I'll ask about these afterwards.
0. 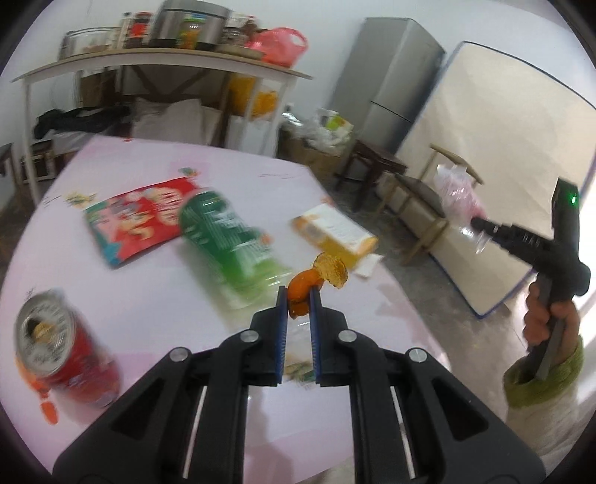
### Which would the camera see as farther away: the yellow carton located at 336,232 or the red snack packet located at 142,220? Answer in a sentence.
The more distant is the yellow carton.

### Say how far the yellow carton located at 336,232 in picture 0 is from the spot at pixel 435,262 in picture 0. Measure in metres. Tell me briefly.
roughly 1.476 m

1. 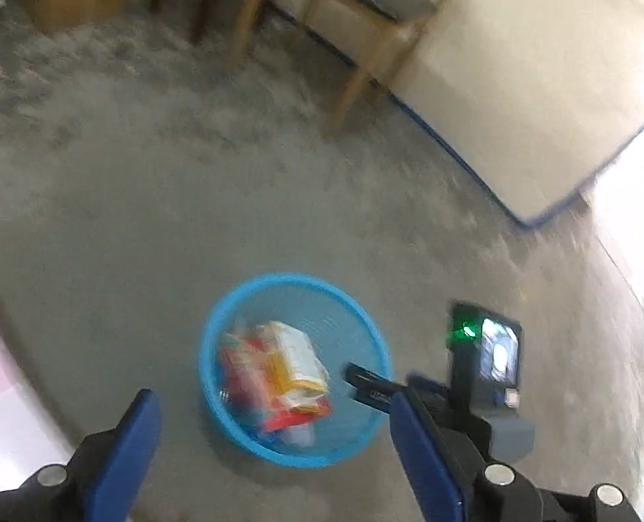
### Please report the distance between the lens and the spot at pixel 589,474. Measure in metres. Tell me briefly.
0.896 m.

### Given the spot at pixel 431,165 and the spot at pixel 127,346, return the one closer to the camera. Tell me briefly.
Looks like the spot at pixel 127,346.

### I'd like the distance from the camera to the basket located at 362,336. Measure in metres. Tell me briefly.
Approximately 0.566 m.

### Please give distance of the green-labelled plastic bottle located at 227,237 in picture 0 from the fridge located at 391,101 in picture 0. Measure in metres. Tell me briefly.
1.911 m

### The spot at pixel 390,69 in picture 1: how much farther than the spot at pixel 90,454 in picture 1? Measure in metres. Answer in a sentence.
Depth difference is 1.104 m.

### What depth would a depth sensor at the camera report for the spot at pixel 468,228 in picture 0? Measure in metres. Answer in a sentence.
It's roughly 0.231 m from the lens.

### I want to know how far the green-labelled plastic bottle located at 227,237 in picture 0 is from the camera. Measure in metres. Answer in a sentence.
The green-labelled plastic bottle located at 227,237 in picture 0 sits about 0.228 m away.

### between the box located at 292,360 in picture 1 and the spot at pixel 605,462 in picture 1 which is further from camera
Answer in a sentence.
The spot at pixel 605,462 in picture 1 is more distant.

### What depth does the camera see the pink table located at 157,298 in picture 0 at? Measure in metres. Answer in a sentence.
It's about 0.205 m away.

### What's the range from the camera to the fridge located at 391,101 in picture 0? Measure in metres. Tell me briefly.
Around 1.528 m.

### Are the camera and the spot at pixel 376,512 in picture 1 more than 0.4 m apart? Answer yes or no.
Yes

